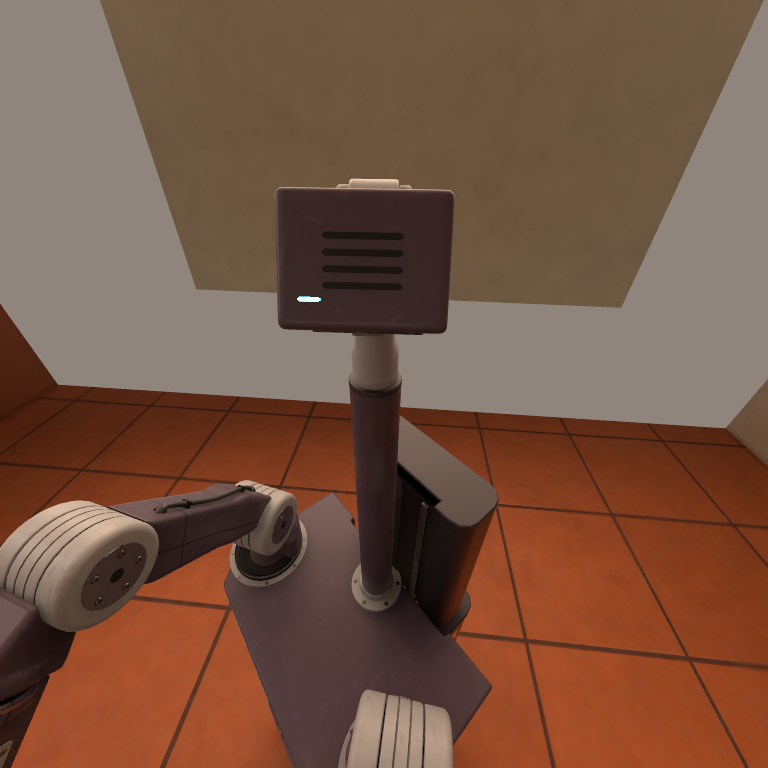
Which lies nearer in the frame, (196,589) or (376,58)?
(196,589)

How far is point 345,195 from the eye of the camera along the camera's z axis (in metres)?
0.157

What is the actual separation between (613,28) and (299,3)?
276.2 centimetres

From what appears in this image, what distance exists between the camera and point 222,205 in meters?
3.882

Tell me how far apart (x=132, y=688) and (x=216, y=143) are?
14.825 ft

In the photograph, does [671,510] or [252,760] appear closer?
[252,760]

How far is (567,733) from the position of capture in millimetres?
1089

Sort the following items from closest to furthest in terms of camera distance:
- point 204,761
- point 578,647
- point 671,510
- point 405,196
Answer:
point 405,196
point 204,761
point 578,647
point 671,510

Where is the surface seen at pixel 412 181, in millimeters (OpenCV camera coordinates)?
(316, -2247, 3567)

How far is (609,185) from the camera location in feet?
11.254

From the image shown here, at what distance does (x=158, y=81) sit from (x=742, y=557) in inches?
231.60

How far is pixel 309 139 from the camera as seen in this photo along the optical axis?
343.1 centimetres

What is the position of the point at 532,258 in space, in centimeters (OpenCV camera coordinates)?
(180.9, -152.9, 391.7)

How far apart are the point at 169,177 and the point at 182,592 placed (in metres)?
4.381

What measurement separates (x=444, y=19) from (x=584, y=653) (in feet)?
15.006

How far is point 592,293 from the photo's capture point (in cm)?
409.3

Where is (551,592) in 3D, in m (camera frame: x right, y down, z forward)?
(0.750, 0.934, 1.440)

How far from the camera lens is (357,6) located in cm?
284.6

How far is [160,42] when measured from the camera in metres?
3.095

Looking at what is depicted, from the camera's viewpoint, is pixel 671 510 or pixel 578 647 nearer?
pixel 578 647

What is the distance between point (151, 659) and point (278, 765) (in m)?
0.616

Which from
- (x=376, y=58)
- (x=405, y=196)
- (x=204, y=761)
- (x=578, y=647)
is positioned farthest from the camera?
(x=376, y=58)

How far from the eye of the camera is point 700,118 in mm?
3067
